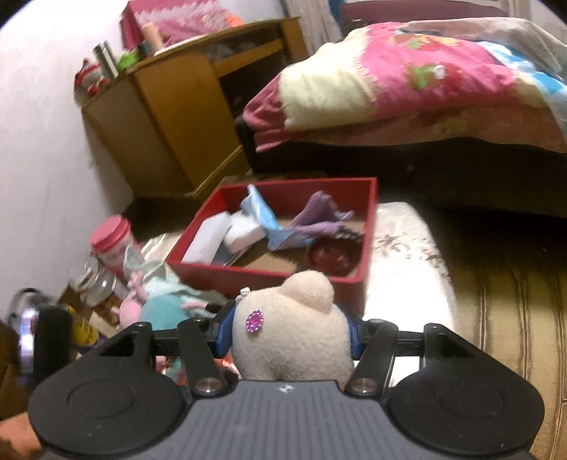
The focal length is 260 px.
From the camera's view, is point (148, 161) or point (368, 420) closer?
point (368, 420)

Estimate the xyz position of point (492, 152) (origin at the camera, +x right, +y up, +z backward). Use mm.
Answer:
(386, 175, -361)

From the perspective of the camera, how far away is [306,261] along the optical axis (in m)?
0.341

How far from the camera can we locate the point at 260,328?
0.335 feet

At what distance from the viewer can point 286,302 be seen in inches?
4.13

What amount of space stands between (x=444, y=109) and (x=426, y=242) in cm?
24.1

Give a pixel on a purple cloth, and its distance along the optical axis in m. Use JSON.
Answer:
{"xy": [321, 216], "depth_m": 0.330}

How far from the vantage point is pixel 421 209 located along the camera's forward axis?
1.721 feet

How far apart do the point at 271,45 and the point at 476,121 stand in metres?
1.197

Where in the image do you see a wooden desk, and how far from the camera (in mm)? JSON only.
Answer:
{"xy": [177, 113], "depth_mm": 758}

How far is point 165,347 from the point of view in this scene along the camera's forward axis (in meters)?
0.083

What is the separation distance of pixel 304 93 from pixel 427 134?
0.790 feet

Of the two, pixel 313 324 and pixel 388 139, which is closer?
pixel 313 324

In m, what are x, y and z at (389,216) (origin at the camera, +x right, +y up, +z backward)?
(0.167, 0.047, -0.403)

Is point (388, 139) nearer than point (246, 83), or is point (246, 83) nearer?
point (388, 139)

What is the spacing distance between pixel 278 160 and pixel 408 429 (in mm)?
580

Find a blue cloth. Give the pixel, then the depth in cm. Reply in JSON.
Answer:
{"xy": [264, 218], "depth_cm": 41.2}

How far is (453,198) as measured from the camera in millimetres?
475

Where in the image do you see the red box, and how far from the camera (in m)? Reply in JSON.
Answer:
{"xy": [269, 274], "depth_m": 0.296}

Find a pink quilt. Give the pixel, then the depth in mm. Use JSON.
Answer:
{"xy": [425, 78], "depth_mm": 326}

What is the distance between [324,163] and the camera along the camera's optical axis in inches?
21.13

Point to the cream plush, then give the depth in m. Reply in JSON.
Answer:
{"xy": [294, 333], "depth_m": 0.097}

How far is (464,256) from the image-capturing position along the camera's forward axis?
1.876 ft
